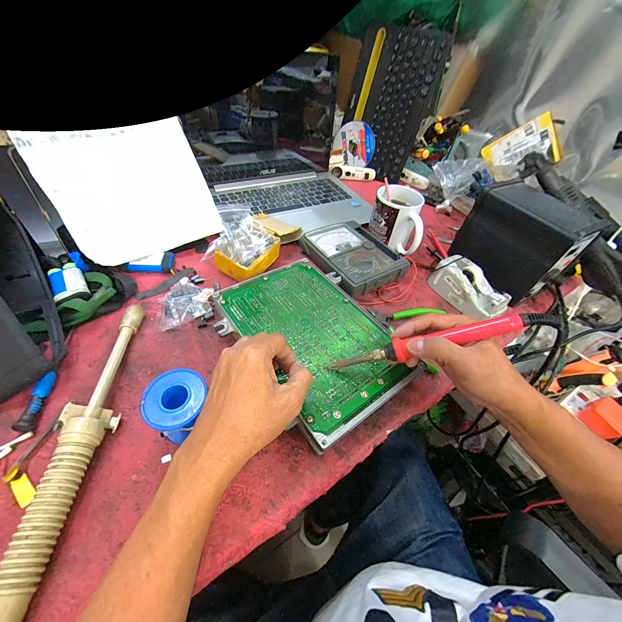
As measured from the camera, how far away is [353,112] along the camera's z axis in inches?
28.13

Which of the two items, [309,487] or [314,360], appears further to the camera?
[314,360]

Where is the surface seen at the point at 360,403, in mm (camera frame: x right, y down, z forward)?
(53, 98, 299)

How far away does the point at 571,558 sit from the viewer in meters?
0.40

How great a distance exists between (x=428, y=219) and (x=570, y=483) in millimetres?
519

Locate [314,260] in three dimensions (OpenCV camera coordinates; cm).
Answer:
(0.7, -8.7, 48.1)

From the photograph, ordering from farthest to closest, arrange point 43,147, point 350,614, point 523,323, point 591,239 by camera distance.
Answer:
point 591,239, point 43,147, point 350,614, point 523,323

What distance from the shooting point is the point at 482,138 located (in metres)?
0.69

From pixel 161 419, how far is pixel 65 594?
0.421 feet

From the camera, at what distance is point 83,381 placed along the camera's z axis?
0.31 meters

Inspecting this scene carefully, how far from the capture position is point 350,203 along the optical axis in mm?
625

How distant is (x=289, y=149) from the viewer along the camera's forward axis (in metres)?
0.84

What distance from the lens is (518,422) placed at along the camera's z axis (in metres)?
0.28

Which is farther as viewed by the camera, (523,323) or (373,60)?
(373,60)

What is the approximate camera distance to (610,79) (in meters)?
0.47

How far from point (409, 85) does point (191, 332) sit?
2.313 ft

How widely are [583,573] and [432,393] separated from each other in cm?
35.2

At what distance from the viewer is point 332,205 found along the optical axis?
2.027ft

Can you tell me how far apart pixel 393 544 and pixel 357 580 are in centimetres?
12.1

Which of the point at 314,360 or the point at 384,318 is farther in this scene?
the point at 384,318

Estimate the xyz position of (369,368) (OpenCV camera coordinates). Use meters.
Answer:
(0.068, 0.067, 0.328)

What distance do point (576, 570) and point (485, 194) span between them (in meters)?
0.56

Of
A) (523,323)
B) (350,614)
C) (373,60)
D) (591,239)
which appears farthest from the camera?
(373,60)
